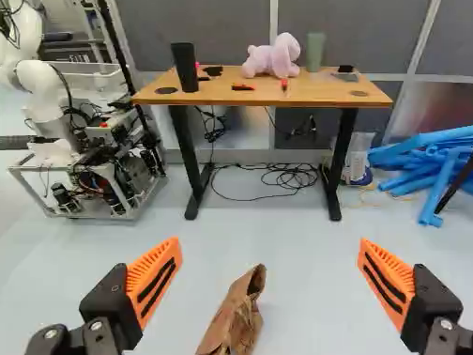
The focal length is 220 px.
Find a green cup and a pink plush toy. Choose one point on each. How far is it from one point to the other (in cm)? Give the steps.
Green cup: pixel (314, 53), depth ~ 116.4 cm
Pink plush toy: pixel (272, 56), depth ~ 105.1 cm
Difference across the image ~ 24.0 cm
Depth difference = 116.4 - 105.1 = 11.3 cm
Distance = sqrt(difference across the image**2 + depth difference**2) = sqrt(24.0**2 + 11.3**2) = 26.5 cm
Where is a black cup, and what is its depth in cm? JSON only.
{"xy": [185, 67], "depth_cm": 81.2}
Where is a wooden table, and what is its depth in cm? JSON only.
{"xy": [322, 96], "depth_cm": 92.0}
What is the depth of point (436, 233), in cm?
123.8
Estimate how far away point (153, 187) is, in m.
1.44
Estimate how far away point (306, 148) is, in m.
1.66
